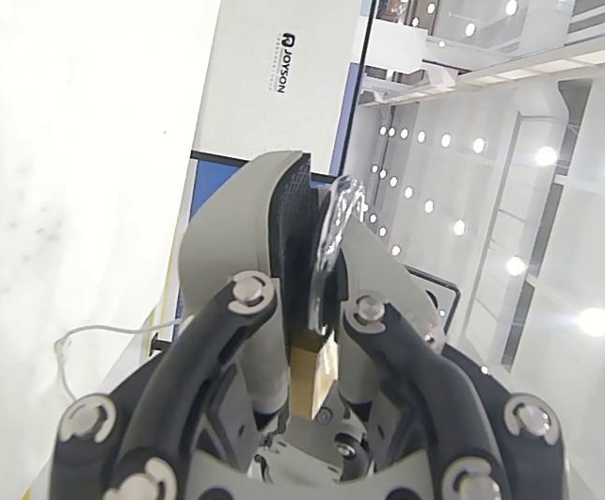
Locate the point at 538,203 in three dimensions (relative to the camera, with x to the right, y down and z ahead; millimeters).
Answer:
(4622, -886, 8535)

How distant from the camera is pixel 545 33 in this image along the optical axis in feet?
26.278

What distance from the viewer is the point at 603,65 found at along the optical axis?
7350mm

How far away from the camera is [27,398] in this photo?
336 mm

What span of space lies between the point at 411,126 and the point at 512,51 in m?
2.749

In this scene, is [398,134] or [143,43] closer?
[143,43]

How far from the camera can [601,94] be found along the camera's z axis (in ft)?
24.261

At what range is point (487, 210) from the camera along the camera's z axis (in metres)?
9.186

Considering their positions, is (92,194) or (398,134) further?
(398,134)

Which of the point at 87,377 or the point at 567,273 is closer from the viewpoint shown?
the point at 87,377

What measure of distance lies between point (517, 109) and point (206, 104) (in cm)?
791.3

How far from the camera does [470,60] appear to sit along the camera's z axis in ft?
29.607

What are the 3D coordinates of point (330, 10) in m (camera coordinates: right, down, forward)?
(0.177, -1.514, 2.699)

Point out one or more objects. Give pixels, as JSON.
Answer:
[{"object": "silver shackle", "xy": [339, 231]}]

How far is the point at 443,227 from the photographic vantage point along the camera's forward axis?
10.071m

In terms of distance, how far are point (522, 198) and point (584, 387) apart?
357.2cm

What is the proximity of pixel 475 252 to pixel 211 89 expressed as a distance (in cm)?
785.5

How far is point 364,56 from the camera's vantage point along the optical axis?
9.276 feet
